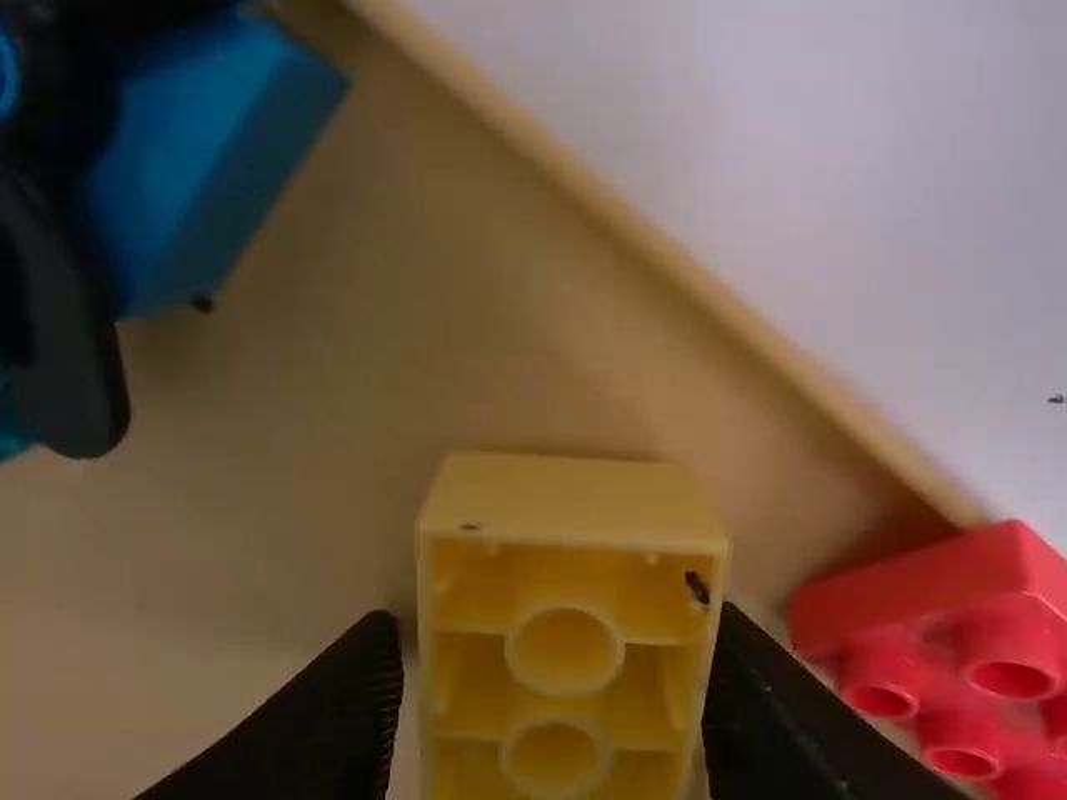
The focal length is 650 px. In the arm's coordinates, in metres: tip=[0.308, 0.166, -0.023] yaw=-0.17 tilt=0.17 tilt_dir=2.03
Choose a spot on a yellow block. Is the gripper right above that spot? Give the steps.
Yellow block: at (567, 499)
Where the gripper would land: (551, 642)
Error right in the picture: about 0.002 m
Error up in the picture: about 0.028 m
Picture right, in the arm's axes = (cos(yaw), sin(yaw)) = (cos(-0.17), sin(-0.17)) = (0.986, -0.169)
Picture up, in the arm's axes = (-sin(yaw), cos(yaw)) = (0.169, 0.986)
Move = error right * picture right + error up * picture up = 0.002 * (0.986, -0.169) + 0.028 * (0.169, 0.986) = (0.007, 0.027) m
Target = tip + move = (0.308, 0.166) + (0.007, 0.027) = (0.315, 0.193) m
Distance to move = sqrt(0.007^2 + 0.027^2) = 0.028 m
Lined up (within 0.02 m)? 0.028 >= 0.02, so no
